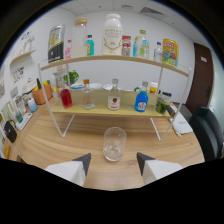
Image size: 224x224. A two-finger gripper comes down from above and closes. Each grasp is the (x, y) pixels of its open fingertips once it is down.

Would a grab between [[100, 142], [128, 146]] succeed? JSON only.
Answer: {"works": true}

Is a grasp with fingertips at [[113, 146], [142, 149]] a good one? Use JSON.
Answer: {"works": false, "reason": "finger_hits_object"}

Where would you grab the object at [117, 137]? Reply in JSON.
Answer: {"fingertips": [[101, 140], [129, 142]]}

